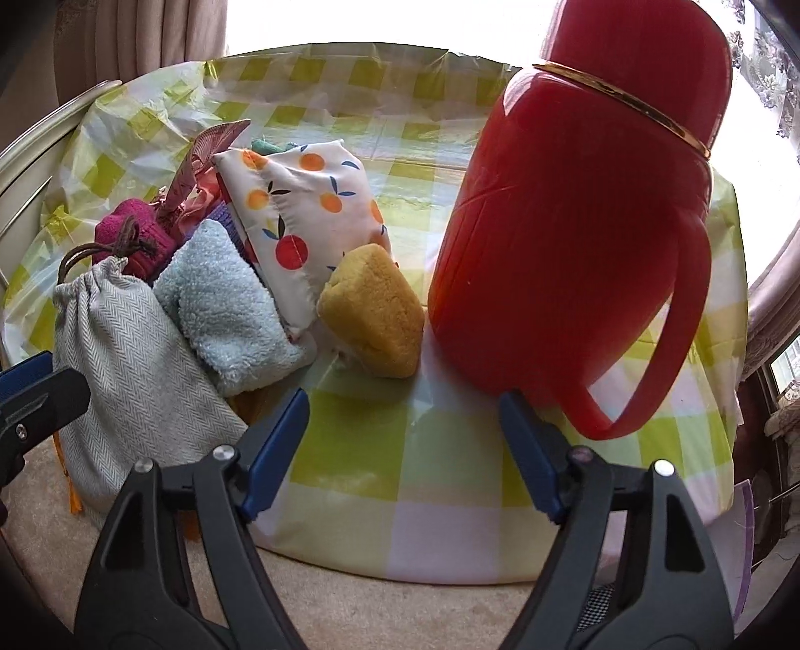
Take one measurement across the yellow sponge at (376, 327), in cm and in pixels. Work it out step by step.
True size ≈ 7.1 cm
Endpoints: (337, 265), (409, 377)
Size in pixels = √((409 − 337)² + (377 − 265)²) = 133 px
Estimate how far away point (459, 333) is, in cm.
16.2
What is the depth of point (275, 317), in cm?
14.2
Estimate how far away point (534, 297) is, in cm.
11.8
